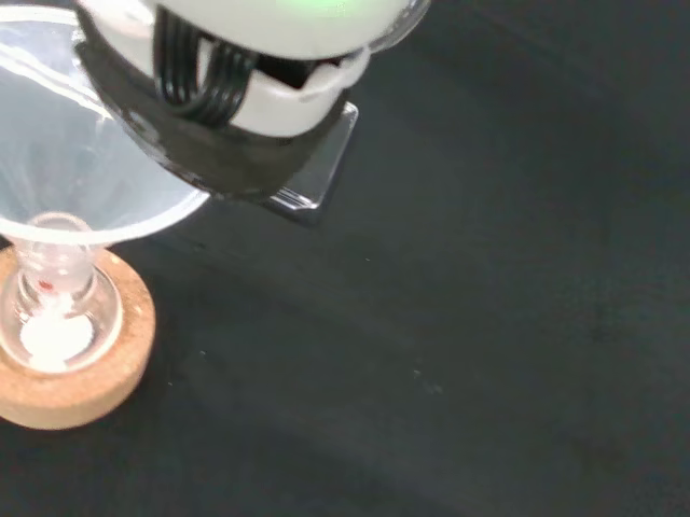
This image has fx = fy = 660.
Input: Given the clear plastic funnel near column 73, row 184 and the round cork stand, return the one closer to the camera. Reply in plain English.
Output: It looks like the clear plastic funnel is nearer.
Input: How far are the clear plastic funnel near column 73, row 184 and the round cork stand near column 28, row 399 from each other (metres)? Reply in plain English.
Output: Just about 0.098 m.
